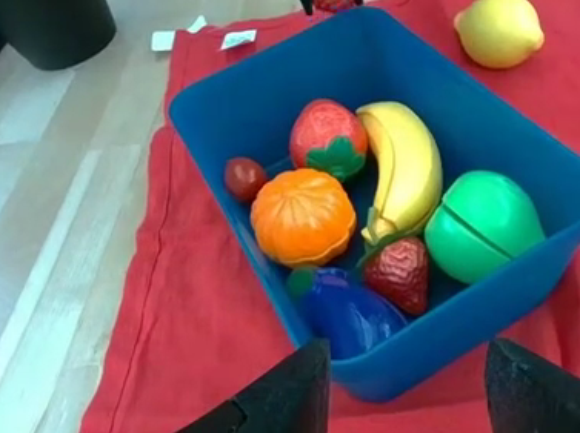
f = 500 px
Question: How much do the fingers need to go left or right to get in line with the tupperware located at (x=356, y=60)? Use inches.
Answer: 0.6 inches to the left to line up with the tupperware located at (x=356, y=60).

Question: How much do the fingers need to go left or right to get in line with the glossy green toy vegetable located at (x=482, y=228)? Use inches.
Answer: 1.5 inches to the right to line up with the glossy green toy vegetable located at (x=482, y=228).

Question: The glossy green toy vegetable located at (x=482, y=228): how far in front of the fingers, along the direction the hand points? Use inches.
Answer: 4.0 inches in the pointing direction.

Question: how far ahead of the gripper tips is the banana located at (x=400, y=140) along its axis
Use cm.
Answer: Roughly 17.0 centimeters ahead of the tips.

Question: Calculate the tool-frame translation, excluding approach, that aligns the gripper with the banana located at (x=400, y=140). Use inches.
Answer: To center the banana located at (x=400, y=140) on the tool axis, the gripper moves 0.3 inches to the right and 1.4 inches up.

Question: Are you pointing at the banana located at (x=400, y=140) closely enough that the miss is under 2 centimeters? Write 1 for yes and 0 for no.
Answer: 0

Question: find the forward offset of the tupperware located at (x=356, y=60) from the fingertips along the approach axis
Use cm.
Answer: Close to 21.8 centimeters.

